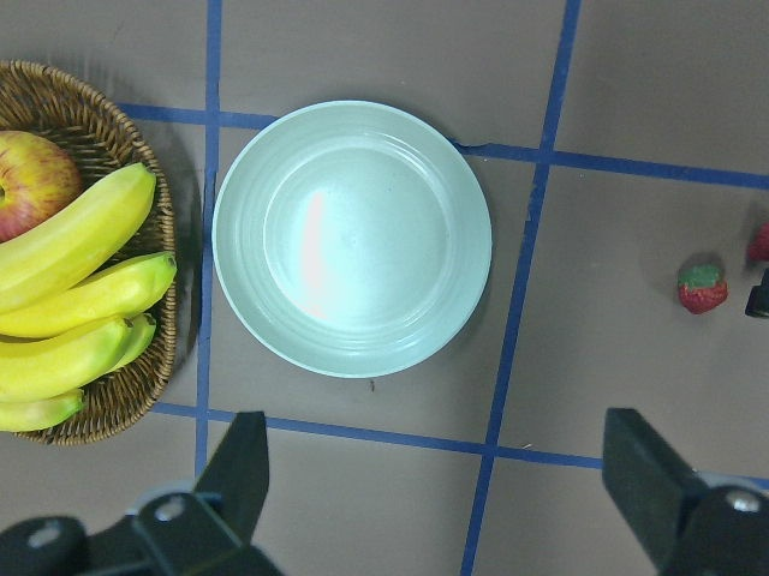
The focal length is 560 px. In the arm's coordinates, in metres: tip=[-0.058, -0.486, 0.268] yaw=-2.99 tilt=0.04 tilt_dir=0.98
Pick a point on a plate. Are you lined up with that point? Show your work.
Plate: pixel (351, 234)
Where the gripper would land: (427, 254)
Error right in the image ≈ -0.055 m
Error up in the image ≈ 0.016 m
Image right, in the arm's axes = (cos(yaw), sin(yaw)) = (cos(-2.99), sin(-2.99)) = (-0.989, -0.151)
Image up, in the arm's axes = (-sin(yaw), cos(yaw)) = (0.151, -0.989)
Move = error right × image right + error up × image up = -0.055 × (-0.989, -0.151) + 0.016 × (0.151, -0.989) = (0.057, -0.008) m
New position = tip + move = (-0.058, -0.486) + (0.057, -0.008) = (-0.001, -0.494) m
Length of the move = √(0.057² + (-0.008)²) = 0.058 m
Lined up (within 0.02 m)? 0.058 ≥ 0.02, so no
